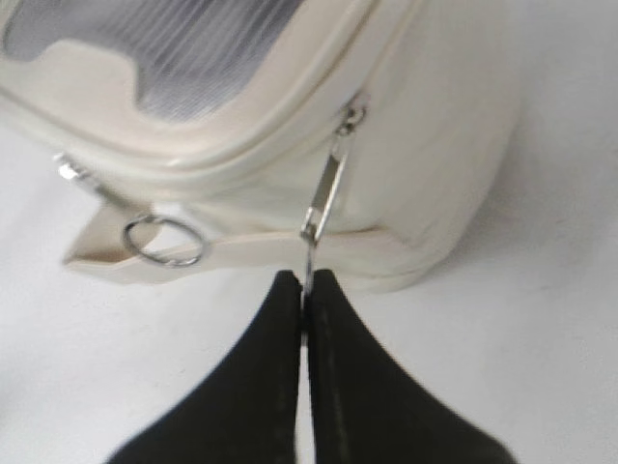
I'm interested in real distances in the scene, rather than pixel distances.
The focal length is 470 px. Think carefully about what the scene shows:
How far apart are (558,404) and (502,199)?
8.0 cm

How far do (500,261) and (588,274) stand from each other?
3.0cm

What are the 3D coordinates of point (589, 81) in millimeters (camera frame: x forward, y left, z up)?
(201, -117, 56)

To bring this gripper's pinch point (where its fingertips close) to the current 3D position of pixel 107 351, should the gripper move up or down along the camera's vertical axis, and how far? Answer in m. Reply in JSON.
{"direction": "down", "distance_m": 0.051}

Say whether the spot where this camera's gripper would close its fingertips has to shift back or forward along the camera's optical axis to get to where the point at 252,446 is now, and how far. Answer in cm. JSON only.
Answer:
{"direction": "back", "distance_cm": 6.4}

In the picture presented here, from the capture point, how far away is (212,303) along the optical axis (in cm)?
23.9

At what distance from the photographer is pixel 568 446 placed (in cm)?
15.9

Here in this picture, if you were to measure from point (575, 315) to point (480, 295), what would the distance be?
33mm

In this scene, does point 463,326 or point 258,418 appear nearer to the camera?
point 258,418

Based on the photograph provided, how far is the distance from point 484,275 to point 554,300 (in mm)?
26

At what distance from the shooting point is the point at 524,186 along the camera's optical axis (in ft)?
0.650

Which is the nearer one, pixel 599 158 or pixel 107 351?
pixel 599 158

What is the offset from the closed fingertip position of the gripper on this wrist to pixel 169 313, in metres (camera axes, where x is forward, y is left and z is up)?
(0.130, 0.074, -0.027)

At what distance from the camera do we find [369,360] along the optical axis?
0.263 ft

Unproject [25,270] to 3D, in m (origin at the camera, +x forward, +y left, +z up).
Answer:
(0.327, 0.195, -0.038)

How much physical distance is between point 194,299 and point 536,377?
0.161 metres

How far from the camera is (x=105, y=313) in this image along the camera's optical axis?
0.276 meters

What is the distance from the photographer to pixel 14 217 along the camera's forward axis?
1.151 feet

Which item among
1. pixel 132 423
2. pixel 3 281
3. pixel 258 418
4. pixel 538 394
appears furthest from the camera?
pixel 3 281

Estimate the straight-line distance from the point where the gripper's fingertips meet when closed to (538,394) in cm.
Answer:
10.1

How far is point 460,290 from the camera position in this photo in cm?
19.3

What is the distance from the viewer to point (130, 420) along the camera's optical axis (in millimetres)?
242

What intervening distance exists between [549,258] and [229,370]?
0.149 meters

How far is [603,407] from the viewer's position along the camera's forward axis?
159mm

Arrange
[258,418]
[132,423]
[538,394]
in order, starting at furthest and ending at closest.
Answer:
[132,423] > [538,394] > [258,418]

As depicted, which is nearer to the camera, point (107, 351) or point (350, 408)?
point (350, 408)

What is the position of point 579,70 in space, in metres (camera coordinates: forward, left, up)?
(0.205, -0.115, 0.062)
